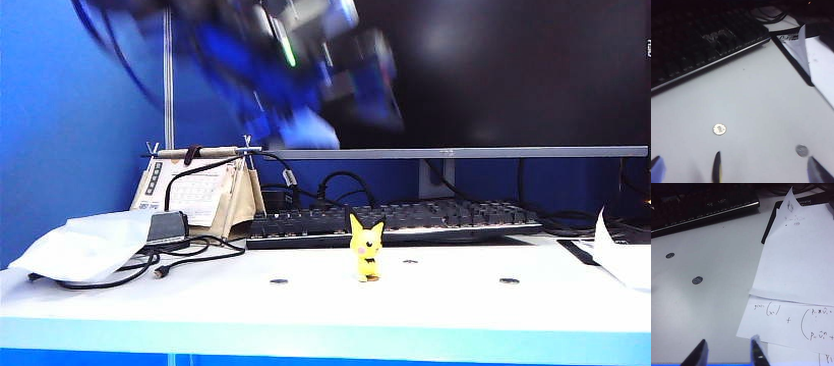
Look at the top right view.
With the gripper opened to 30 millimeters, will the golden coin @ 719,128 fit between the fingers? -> yes
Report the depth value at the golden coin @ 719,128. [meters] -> 0.273
